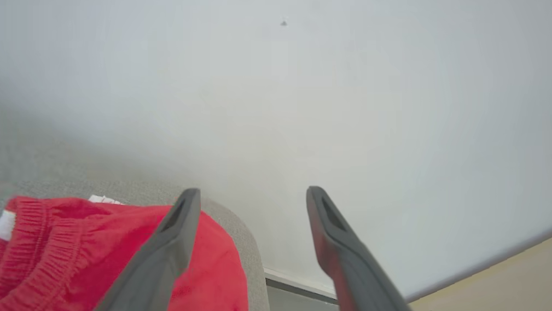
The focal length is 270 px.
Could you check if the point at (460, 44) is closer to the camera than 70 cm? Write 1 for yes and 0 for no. 1
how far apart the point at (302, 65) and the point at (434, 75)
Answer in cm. 19.8 cm
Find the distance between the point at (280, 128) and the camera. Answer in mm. 427 mm
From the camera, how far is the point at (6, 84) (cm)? 33.7 cm
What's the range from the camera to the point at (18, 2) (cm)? 29.2 cm
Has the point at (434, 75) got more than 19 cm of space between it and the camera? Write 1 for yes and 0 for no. 1
